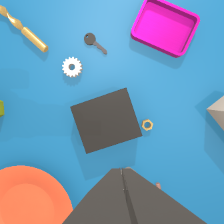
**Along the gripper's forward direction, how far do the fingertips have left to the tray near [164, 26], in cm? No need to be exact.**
Around 15 cm

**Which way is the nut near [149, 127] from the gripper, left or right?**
Right

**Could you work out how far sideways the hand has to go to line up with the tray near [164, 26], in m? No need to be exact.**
Right 0.08 m

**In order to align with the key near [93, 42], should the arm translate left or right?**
Left

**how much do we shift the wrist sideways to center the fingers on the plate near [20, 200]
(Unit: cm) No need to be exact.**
Left 16 cm

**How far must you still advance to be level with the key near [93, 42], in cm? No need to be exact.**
Around 15 cm

